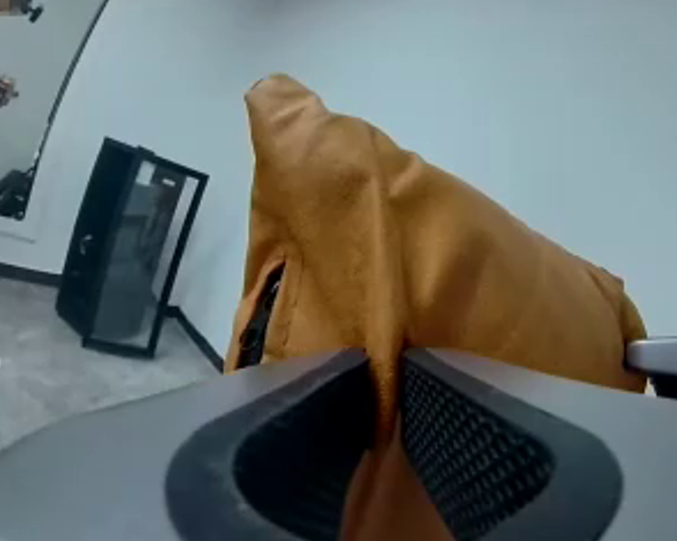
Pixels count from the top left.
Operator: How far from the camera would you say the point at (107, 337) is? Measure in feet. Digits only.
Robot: 5.7
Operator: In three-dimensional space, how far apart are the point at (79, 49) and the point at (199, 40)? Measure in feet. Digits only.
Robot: 2.7
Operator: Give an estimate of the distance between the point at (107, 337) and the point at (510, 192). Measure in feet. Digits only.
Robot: 6.6
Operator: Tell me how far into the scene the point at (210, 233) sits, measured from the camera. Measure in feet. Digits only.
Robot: 7.5
